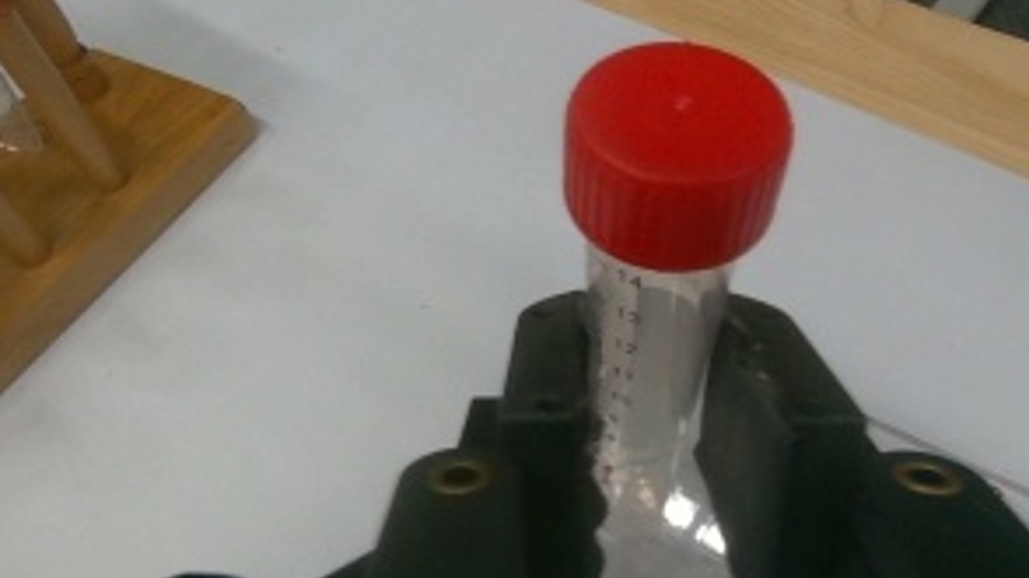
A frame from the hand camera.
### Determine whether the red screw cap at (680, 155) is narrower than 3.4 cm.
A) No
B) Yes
B) Yes

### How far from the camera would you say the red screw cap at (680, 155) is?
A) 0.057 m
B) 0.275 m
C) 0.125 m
A) 0.057 m

